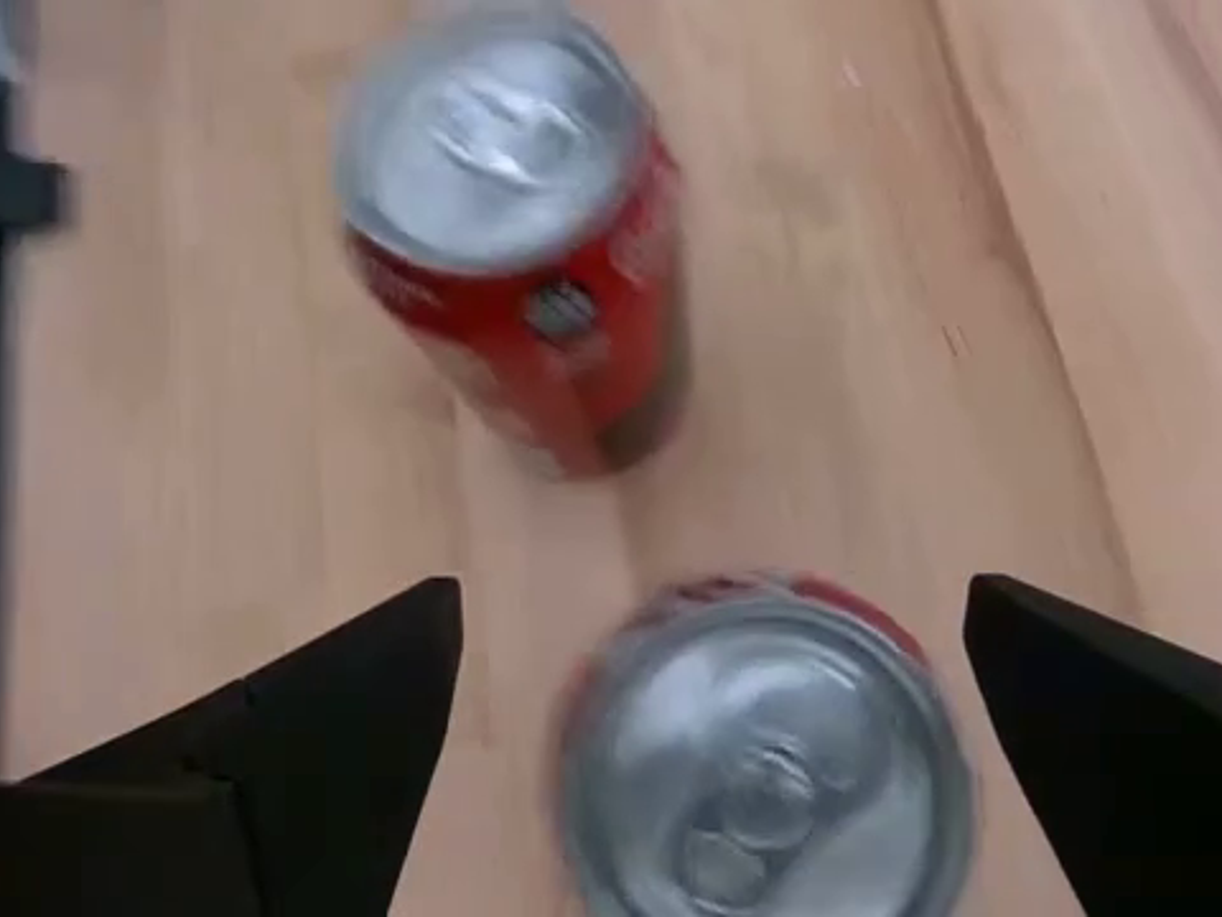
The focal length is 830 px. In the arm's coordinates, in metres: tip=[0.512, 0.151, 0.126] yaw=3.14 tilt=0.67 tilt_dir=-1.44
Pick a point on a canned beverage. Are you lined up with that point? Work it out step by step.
Canned beverage: at (507, 177)
Where the gripper would land if it went straight down: (724, 611)
Offset right in the picture ≈ -0.034 m
Offset up in the picture ≈ 0.072 m
Picture right, in the arm's axes = (cos(yaw), sin(yaw)) = (cos(3.14), sin(3.14)) = (-1.000, 0.002)
Picture up, in the arm's axes = (-sin(yaw), cos(yaw)) = (-0.002, -1.000)
Move = offset right · picture right + offset up · picture up = -0.034 · (-1.000, 0.002) + 0.072 · (-0.002, -1.000) = (0.034, -0.072) m
New position = tip + move = (0.512, 0.151) + (0.034, -0.072) = (0.546, 0.079) m
Length of the move = √(0.034² + (-0.072)²) = 0.080 m
Lined up (within 0.02 m)? 0.080 ≥ 0.02, so no
